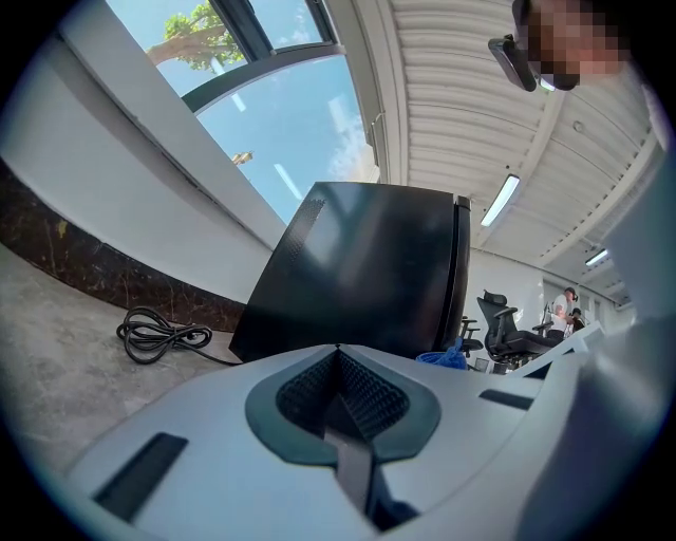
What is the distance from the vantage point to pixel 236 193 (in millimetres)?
332

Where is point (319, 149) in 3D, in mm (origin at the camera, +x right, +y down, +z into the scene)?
(-147, -1022, 1191)

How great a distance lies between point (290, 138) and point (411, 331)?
1290 millimetres

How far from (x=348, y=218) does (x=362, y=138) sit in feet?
6.993

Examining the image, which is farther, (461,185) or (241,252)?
(461,185)

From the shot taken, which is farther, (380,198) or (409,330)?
(380,198)

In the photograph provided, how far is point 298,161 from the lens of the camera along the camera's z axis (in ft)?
3.449

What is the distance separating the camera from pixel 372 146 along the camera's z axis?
1.809 meters

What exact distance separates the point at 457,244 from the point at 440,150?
284.2 centimetres

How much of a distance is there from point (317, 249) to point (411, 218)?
0.192 m

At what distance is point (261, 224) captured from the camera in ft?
1.414

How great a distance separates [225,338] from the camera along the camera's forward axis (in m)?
0.366

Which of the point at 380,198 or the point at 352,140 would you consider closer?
the point at 380,198

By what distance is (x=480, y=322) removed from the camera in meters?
2.641

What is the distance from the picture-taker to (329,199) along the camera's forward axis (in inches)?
14.22

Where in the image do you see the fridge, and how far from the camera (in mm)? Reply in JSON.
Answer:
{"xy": [370, 275], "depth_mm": 263}

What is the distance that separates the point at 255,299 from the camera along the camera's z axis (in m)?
0.311

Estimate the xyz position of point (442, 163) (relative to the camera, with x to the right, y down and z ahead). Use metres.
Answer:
(1.753, -1.743, 2.093)
